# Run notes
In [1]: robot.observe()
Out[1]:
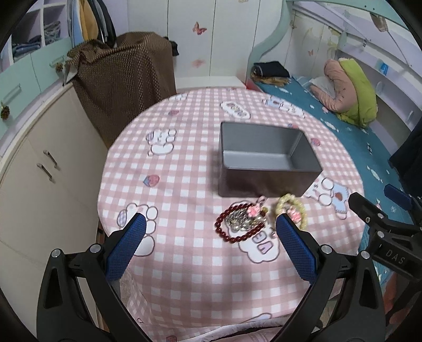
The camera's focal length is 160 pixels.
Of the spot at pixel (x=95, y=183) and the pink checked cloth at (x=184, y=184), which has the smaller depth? the pink checked cloth at (x=184, y=184)
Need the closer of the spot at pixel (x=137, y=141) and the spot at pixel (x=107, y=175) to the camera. the spot at pixel (x=107, y=175)
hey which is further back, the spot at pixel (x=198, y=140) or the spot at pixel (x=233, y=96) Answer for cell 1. the spot at pixel (x=233, y=96)
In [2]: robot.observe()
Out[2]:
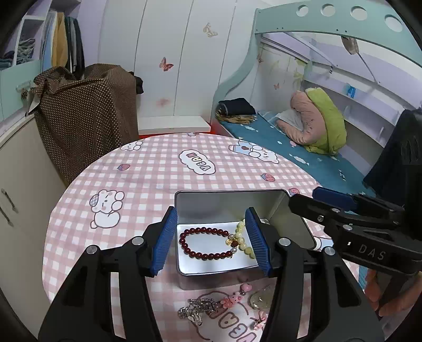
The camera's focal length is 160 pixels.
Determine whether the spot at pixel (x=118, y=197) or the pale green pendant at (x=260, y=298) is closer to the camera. the pale green pendant at (x=260, y=298)
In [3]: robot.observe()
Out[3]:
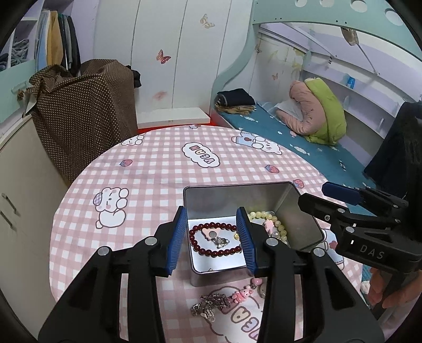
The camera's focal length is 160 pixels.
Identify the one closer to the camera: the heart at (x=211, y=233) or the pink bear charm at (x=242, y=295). the pink bear charm
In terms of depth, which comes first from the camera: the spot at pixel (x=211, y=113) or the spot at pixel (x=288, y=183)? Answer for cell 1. the spot at pixel (x=288, y=183)
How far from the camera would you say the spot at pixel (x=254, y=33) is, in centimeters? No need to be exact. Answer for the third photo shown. 110cm
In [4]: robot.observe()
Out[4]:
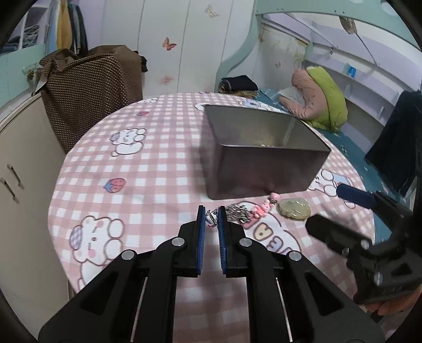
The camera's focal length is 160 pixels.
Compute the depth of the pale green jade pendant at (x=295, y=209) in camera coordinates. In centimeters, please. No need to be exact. 16cm
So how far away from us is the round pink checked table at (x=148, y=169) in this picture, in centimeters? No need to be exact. 19cm
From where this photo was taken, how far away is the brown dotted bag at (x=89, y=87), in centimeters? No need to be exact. 51cm
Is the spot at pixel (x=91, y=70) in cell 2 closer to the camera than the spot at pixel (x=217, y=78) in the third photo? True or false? true
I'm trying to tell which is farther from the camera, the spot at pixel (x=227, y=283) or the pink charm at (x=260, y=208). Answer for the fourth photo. the pink charm at (x=260, y=208)
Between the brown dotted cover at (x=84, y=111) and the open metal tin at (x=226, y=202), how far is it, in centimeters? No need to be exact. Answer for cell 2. 71cm
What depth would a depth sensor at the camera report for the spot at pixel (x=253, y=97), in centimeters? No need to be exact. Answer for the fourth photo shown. 144cm
